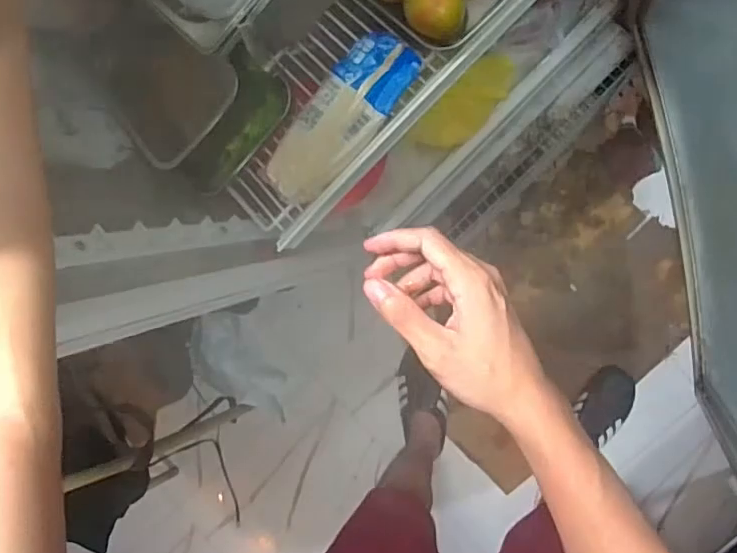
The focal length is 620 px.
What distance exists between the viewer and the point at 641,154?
115.0 centimetres

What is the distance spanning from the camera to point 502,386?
1.176ft

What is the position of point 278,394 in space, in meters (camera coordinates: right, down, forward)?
(-0.210, 0.281, 1.435)

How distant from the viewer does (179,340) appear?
1468mm

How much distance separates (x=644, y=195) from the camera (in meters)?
1.16

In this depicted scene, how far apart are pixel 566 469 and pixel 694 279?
598 millimetres

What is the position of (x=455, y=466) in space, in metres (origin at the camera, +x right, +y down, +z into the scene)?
(0.195, 0.413, 1.294)

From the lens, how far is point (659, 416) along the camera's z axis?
1.18m

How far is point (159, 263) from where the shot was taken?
1.609 ft

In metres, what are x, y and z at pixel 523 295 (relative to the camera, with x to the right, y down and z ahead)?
(0.320, 0.038, 1.245)

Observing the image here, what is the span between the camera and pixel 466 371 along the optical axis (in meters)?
0.36

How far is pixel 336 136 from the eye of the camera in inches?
22.33

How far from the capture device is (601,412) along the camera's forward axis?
1179mm
